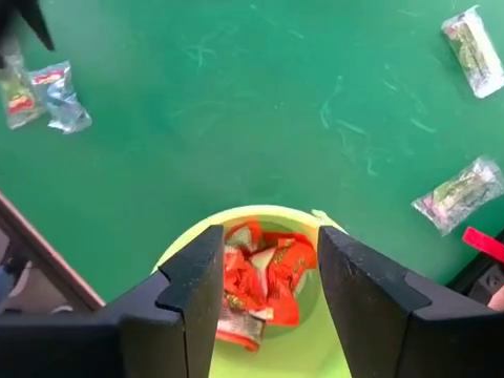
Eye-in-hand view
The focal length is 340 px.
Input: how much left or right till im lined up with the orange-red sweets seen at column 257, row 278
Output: 4mm to the left
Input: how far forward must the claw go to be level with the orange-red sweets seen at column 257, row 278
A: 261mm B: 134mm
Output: B
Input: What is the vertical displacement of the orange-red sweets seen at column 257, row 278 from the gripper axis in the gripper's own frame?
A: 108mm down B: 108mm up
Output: A
